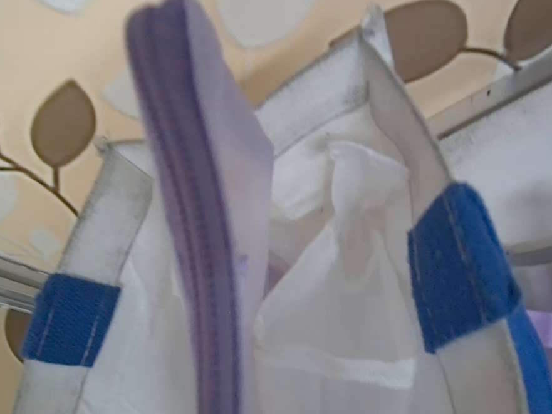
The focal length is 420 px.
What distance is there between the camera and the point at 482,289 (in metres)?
0.12

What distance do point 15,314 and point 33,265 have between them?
5.5 centimetres

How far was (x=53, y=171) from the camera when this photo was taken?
342 millimetres

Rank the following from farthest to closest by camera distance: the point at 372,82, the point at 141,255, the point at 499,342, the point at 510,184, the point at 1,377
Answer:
the point at 1,377
the point at 510,184
the point at 141,255
the point at 372,82
the point at 499,342

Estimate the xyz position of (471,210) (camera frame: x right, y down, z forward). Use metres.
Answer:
(0.054, 0.002, 0.123)

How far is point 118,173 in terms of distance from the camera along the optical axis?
0.20 metres

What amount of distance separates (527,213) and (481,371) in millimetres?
258

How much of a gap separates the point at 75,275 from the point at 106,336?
0.116 ft

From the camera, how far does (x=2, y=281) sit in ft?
1.34

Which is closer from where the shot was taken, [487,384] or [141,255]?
[487,384]

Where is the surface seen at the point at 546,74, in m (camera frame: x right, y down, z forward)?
(0.218, -0.099, 0.372)

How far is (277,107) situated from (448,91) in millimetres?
278

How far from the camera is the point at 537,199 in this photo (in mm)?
335

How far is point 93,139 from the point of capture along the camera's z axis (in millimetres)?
328

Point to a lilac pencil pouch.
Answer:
(196, 180)

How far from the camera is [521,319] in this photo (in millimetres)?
114

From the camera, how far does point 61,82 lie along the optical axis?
0.933 ft

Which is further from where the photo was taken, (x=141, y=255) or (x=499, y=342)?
(x=141, y=255)
